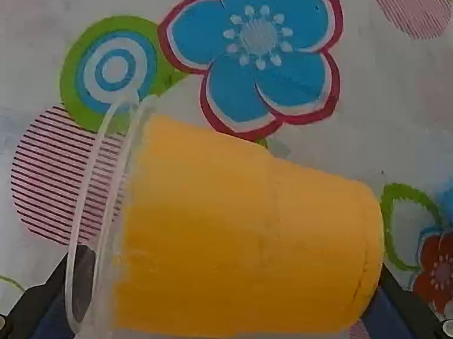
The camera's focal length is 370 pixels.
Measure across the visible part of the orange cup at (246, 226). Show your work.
True span ~ 5.4 cm
Endpoints: (218, 338), (266, 148)
Span in pixels = sqrt((266 - 218)**2 + (338 - 148)**2) = 196 px
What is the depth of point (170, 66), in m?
0.159
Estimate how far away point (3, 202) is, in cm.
14.5
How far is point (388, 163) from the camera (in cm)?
15.5
